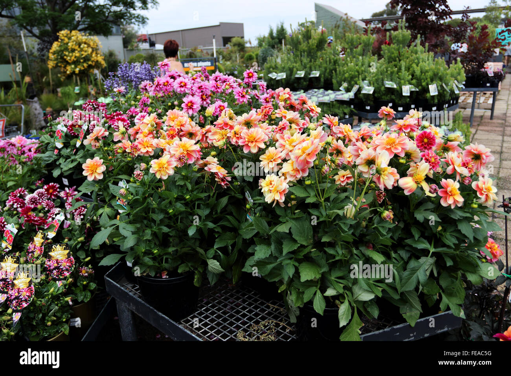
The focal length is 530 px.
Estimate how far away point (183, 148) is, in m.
1.43
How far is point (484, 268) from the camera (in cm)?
128.7
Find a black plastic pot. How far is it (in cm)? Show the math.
Pixel: (170, 294)
Edges: (138, 285), (197, 302)
Apparent size = √((197 - 138)² + (302 - 285)²) = 61 px
True size ≈ 16.9 cm
Distance from the camera = focal length · true size / apparent size = 530 · 16.9 / 61 = 146.8 cm
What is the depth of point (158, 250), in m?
1.42
